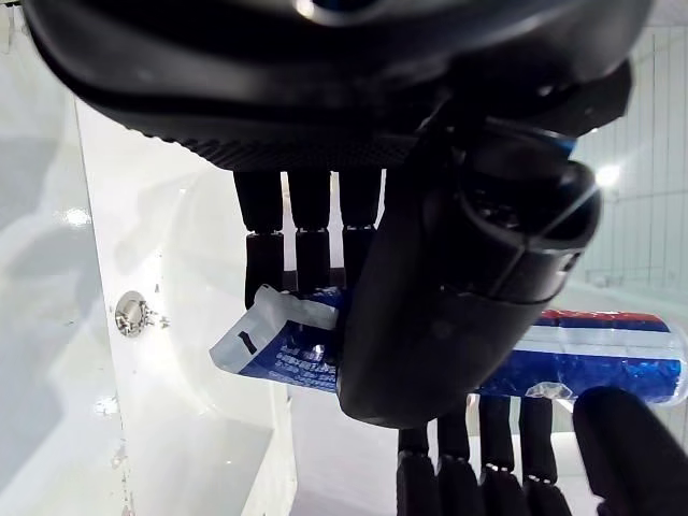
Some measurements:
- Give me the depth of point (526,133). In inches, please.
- 1.9 inches
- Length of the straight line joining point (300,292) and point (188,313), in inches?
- 16.3 inches
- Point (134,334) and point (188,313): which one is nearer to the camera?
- Point (134,334)
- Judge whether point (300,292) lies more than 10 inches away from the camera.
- No
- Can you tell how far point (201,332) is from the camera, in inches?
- 18.4 inches
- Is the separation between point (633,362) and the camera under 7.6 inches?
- Yes
